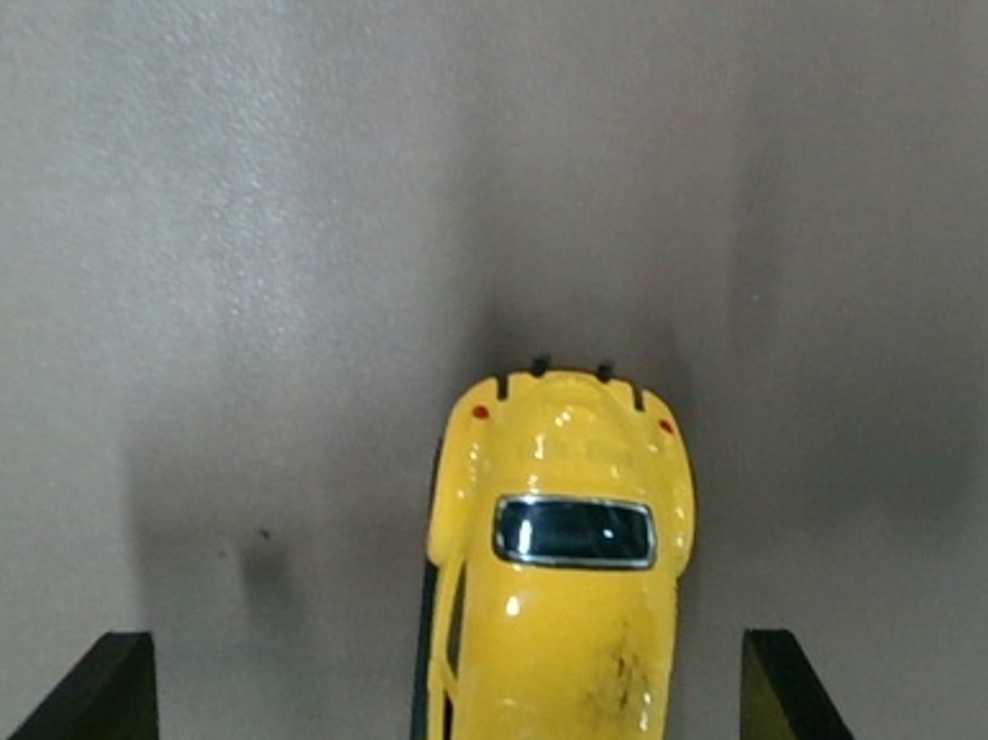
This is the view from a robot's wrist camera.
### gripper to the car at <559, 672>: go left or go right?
Right

